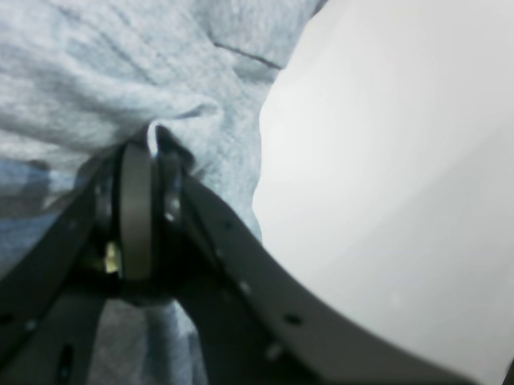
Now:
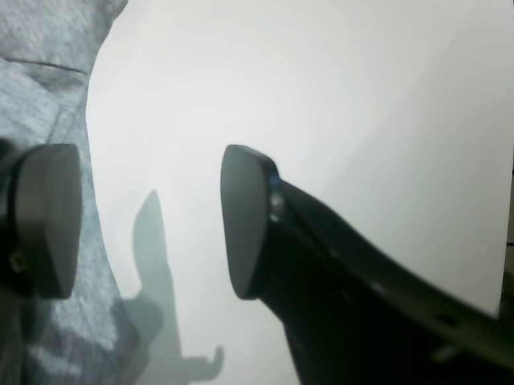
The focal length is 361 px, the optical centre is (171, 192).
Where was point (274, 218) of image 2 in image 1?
on the gripper
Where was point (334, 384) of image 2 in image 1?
on the gripper
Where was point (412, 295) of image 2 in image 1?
on the gripper
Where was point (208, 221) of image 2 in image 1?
[306, 226]
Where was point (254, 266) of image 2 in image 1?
on the gripper
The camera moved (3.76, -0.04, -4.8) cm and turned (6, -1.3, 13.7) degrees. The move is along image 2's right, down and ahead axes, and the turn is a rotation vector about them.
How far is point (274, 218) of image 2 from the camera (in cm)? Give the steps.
In image 1: it moves with the camera, so can't triangulate
Estimated depth ≈ 7.8 cm
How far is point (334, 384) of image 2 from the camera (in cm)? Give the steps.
In image 1: it moves with the camera, so can't triangulate
Estimated depth ≈ 6.8 cm
